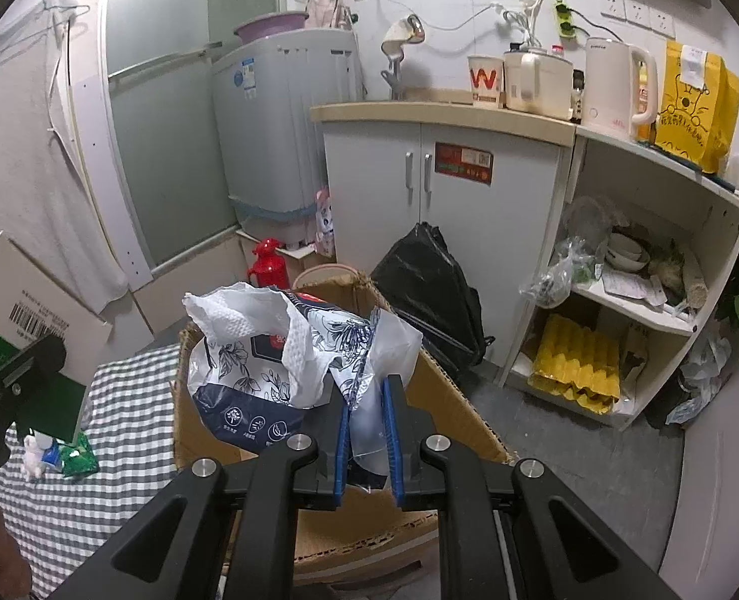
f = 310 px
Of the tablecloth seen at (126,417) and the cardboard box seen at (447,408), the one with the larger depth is the tablecloth.
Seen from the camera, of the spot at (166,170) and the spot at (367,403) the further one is the spot at (166,170).
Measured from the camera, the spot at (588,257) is 59.3 cm away.
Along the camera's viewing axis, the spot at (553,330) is 87.9 cm out.
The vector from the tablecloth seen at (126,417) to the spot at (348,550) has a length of 36.7 cm.
